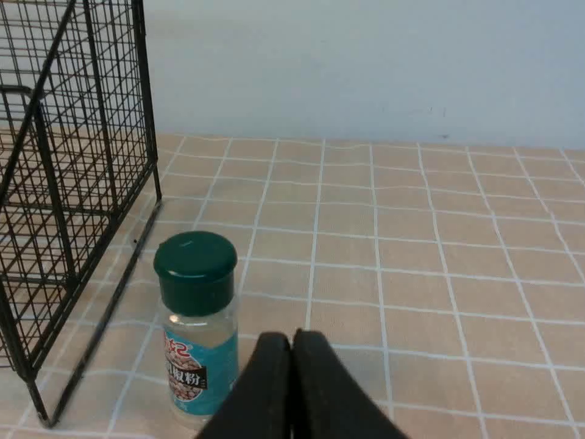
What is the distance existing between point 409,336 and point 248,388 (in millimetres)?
281

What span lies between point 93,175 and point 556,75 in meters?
0.448

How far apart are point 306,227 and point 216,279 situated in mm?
214

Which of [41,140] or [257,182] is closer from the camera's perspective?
[41,140]

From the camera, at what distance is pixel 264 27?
0.525 metres

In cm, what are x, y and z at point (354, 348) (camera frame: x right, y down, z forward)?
(3.9, 8.0, 34.4)

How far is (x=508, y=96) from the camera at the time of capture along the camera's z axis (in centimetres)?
55.2

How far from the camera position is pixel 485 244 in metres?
0.437

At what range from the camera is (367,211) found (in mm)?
476

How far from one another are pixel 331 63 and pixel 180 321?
36.0 centimetres

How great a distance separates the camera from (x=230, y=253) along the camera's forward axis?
254 millimetres

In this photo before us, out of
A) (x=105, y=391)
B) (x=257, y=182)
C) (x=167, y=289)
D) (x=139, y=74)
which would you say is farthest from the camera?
(x=257, y=182)

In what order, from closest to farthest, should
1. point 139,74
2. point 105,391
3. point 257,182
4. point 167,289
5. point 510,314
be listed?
point 167,289 < point 105,391 < point 510,314 < point 139,74 < point 257,182

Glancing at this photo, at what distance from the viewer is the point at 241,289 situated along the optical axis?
1.275 feet

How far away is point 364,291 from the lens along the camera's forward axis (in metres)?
0.389

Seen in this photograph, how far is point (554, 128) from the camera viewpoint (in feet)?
1.866

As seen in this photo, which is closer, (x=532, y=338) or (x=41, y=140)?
(x=41, y=140)

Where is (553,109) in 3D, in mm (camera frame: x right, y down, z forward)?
(255, -108, 557)

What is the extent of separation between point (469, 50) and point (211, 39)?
244mm

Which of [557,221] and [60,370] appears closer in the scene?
[60,370]

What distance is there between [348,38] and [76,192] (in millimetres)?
290

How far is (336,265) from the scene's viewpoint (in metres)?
0.413

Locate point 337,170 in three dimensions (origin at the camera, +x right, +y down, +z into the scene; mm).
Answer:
(44, -48, 538)
